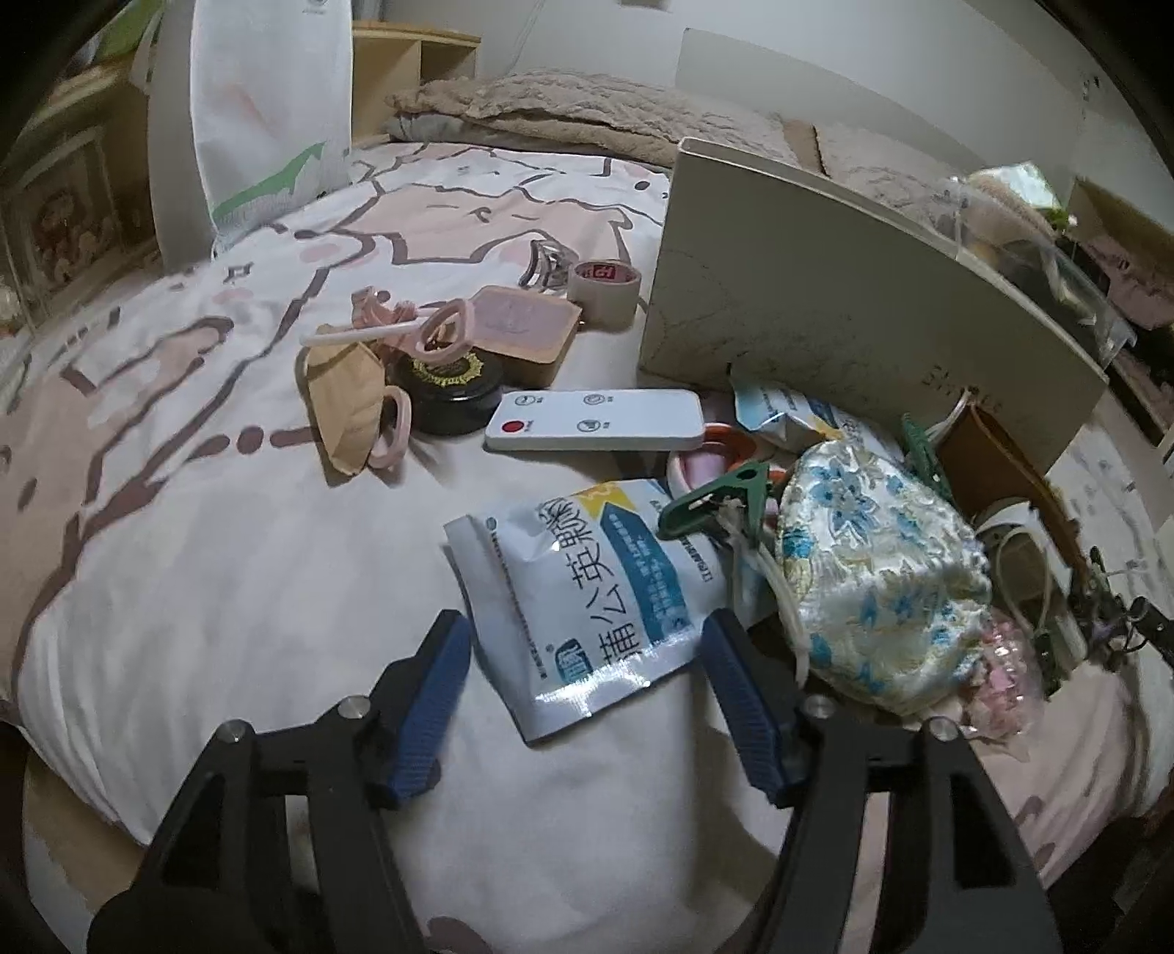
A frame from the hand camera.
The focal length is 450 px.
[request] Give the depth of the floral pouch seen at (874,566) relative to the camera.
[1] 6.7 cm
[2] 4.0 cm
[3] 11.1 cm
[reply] [3] 11.1 cm
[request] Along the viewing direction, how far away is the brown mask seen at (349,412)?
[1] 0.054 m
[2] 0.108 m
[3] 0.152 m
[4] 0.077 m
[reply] [3] 0.152 m
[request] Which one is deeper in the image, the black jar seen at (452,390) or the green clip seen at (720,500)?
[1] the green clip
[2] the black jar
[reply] [2] the black jar
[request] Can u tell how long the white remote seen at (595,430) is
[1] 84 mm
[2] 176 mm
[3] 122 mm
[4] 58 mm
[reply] [1] 84 mm
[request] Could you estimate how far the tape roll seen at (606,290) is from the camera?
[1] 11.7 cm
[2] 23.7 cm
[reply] [2] 23.7 cm
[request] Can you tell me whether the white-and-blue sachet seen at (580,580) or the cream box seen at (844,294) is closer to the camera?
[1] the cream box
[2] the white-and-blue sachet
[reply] [2] the white-and-blue sachet
